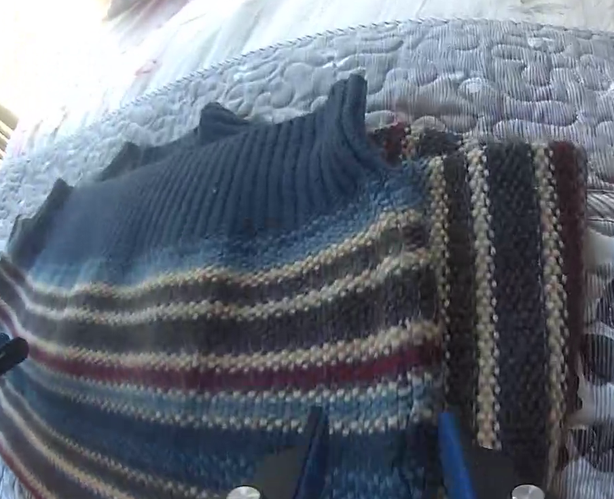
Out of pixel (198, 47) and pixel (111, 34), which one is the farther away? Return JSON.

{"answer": "pixel (111, 34)"}

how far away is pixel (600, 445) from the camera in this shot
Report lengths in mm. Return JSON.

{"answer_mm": 118}

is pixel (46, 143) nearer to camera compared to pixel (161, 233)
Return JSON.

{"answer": false}

